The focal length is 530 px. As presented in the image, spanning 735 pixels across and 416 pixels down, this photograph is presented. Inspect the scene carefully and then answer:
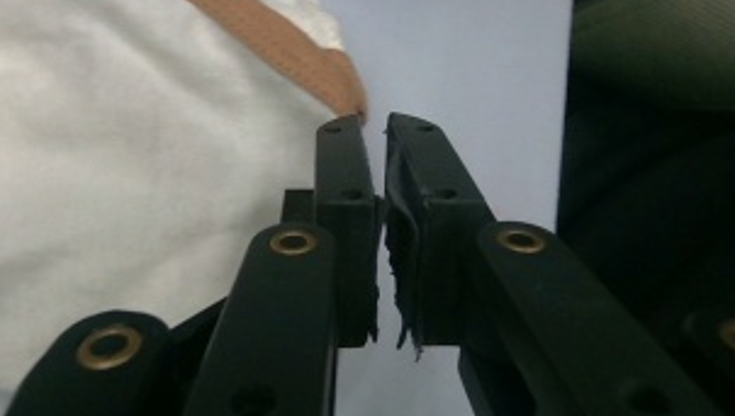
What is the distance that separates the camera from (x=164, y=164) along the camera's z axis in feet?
0.36

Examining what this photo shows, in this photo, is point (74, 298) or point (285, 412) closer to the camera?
point (285, 412)

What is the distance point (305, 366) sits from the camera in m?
0.06

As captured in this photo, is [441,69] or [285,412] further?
[441,69]

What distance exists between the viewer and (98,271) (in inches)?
4.01

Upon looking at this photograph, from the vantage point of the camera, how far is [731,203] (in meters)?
0.20

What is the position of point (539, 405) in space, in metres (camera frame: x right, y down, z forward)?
(0.018, 0.021, 0.059)

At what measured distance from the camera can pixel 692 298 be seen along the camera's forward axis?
7.15 inches

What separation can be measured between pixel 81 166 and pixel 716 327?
0.359 feet

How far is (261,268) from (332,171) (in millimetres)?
27

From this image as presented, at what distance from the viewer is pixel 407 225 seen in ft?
0.29

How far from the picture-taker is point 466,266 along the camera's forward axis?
0.264 ft

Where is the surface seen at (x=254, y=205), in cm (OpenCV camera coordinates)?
(-2.5, -0.1, 11.5)

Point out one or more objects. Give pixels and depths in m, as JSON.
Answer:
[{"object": "tan strap", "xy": [239, 6], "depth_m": 0.120}]

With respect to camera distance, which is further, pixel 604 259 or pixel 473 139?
pixel 604 259

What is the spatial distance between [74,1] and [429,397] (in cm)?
12.8

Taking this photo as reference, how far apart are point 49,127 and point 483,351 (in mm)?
95

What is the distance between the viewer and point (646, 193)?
8.13 inches
